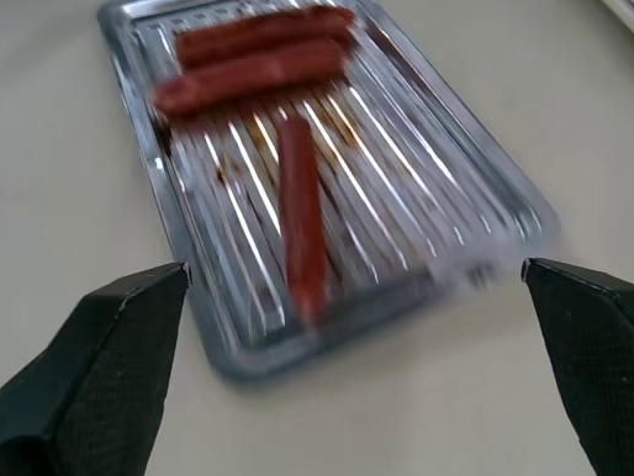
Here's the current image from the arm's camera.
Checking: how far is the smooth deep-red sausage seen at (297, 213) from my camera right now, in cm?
20.0cm.
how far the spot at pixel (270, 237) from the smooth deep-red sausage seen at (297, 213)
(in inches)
0.7in.
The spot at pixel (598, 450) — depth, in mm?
72mm.
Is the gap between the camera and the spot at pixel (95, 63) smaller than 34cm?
Yes.
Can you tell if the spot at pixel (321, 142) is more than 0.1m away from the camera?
Yes.
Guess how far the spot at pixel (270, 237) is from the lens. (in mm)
210mm.
